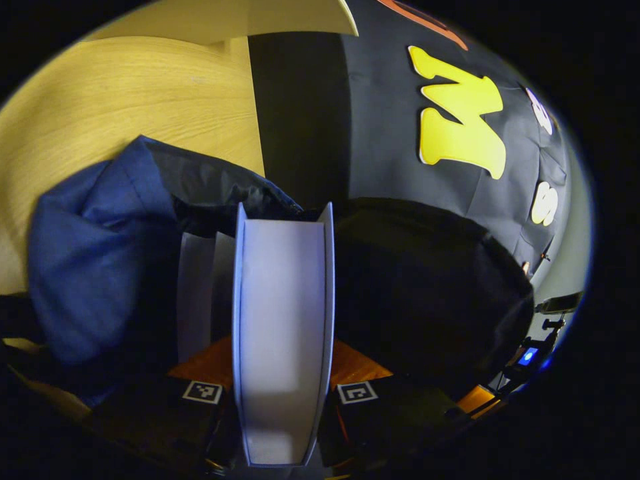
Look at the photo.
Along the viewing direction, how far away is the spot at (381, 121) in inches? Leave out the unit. 13.3
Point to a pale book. (282, 293)
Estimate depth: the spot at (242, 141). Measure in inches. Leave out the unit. 12.1
